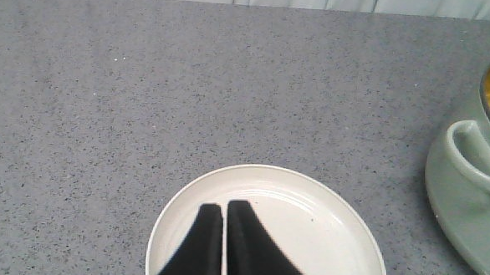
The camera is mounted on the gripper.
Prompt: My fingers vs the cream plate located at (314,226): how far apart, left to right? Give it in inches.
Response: 3.5 right

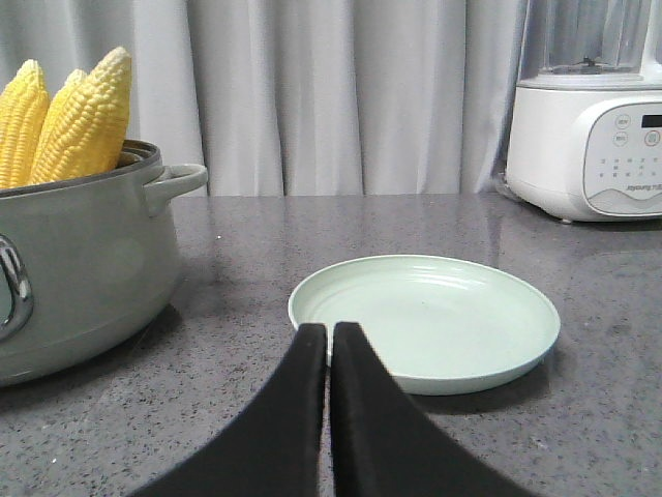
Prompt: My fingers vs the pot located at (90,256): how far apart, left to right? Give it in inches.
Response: 6.0 left

